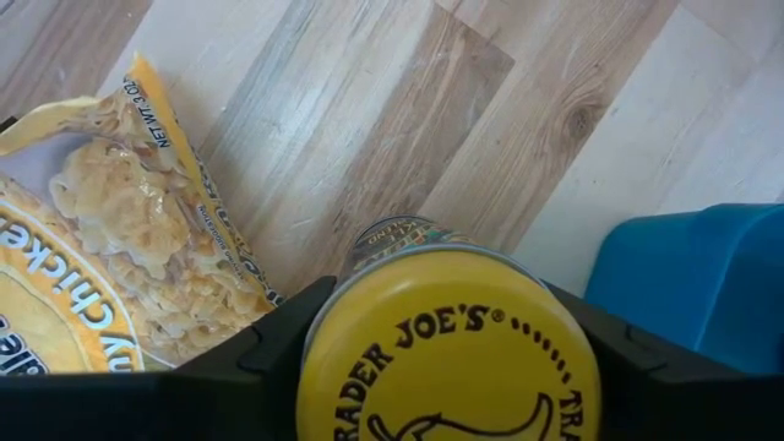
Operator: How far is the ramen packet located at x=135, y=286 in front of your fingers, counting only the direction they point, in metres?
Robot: 0.010 metres
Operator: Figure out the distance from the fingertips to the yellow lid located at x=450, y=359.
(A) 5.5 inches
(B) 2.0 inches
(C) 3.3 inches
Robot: B
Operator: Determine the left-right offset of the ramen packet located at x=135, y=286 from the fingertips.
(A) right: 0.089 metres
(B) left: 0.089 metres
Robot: B
